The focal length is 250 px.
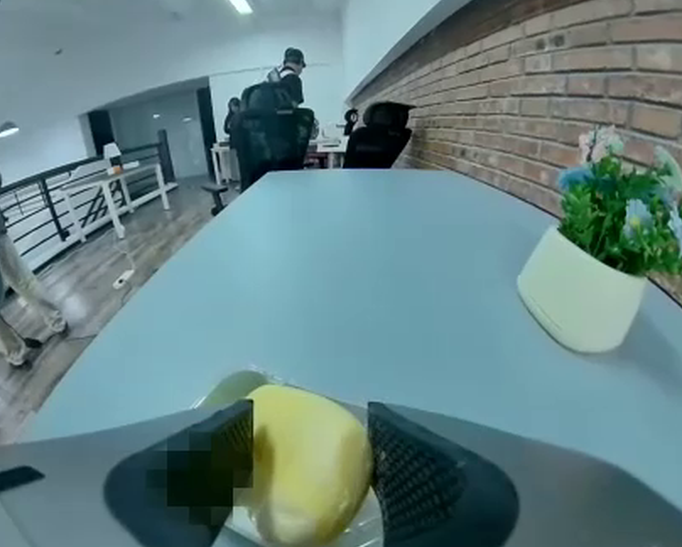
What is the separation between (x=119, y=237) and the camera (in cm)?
244.7

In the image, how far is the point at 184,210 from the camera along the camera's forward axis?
3274 millimetres

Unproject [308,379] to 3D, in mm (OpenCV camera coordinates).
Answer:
(-23, 75, 172)

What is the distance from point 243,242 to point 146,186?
16.300 feet

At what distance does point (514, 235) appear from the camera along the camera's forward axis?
0.427 m

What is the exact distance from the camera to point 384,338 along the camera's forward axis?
0.690ft

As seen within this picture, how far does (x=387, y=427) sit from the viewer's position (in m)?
0.080

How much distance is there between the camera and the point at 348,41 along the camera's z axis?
277.0 cm

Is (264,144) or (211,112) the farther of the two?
(211,112)

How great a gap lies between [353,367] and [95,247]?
3.585m

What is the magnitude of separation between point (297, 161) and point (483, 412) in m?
1.447

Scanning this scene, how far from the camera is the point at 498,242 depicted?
39.6 cm

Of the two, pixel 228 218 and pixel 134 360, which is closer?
pixel 134 360

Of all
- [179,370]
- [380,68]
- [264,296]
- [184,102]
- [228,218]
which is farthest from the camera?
[184,102]

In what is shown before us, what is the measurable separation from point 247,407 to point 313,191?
64.9 cm

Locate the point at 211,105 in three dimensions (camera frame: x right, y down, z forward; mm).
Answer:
(-2174, -2955, 3628)

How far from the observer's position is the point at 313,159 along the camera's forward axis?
7.329 ft

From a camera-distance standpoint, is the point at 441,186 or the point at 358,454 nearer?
the point at 358,454

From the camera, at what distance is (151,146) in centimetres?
357.4

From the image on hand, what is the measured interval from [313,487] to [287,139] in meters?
1.420

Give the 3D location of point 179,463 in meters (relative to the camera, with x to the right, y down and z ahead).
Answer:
(-0.040, 0.049, 0.048)

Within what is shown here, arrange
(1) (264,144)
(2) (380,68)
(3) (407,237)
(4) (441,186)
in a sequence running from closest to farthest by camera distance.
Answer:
(3) (407,237), (4) (441,186), (1) (264,144), (2) (380,68)

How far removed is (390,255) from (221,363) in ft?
0.814
